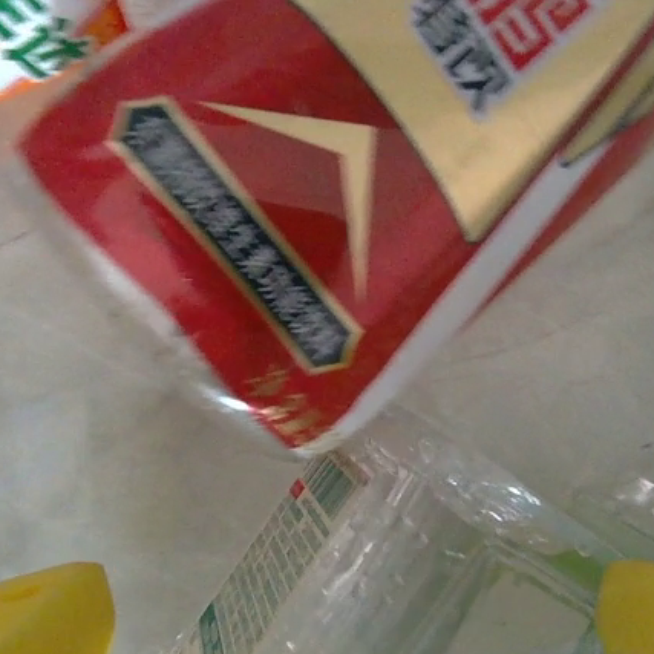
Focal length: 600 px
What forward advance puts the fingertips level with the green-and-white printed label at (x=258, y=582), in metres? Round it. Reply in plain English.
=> In the pointing direction, the distance still to close between the jaws and the green-and-white printed label at (x=258, y=582) is 0.04 metres.
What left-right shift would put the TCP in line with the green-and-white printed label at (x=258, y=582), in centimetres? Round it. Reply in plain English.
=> Taken left-right from the claw, the green-and-white printed label at (x=258, y=582) is located 2 centimetres to the left.
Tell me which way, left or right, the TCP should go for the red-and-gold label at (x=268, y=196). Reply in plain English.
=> Horizontally, the red-and-gold label at (x=268, y=196) is offset from the gripper to the left.
